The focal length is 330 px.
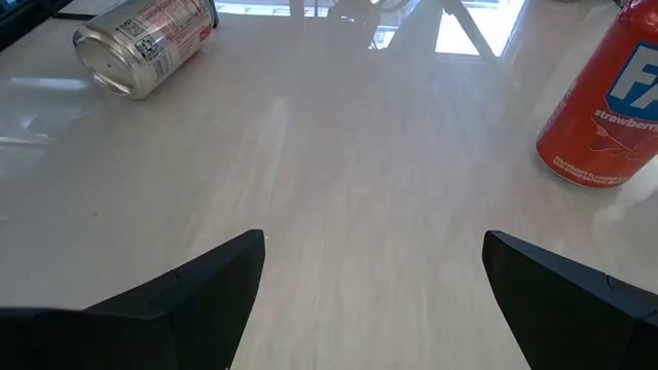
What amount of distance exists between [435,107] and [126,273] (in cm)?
27.2

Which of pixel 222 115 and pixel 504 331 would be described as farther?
pixel 222 115

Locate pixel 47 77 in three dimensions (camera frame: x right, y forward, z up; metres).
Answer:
(-0.277, 0.321, 0.108)

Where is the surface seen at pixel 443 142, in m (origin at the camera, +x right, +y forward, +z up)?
(0.092, 0.275, 0.038)

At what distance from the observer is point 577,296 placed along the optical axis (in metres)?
0.066

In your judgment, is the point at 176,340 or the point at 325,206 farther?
the point at 325,206

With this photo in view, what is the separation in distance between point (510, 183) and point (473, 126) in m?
0.064

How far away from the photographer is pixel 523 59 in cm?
36.0

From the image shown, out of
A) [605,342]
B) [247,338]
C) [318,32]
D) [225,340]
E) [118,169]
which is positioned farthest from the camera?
[318,32]

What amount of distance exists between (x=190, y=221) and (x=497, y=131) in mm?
255

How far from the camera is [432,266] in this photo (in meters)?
0.205

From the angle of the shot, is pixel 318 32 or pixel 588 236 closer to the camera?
pixel 588 236

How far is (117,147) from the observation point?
0.867ft

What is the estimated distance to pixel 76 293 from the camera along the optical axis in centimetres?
19.0

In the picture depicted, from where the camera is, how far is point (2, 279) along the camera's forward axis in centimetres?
19.5

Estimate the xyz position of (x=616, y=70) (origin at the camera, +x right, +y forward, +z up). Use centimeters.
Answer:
(16.4, 19.0, 6.8)

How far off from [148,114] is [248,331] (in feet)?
0.703

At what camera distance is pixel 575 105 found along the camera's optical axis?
0.723 feet

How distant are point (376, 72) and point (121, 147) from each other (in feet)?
0.792

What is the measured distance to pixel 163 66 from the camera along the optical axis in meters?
0.283

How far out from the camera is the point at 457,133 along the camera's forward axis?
0.282 metres

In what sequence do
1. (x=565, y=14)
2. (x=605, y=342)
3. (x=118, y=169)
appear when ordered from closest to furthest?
(x=605, y=342), (x=118, y=169), (x=565, y=14)

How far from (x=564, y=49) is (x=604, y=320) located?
1.381 ft
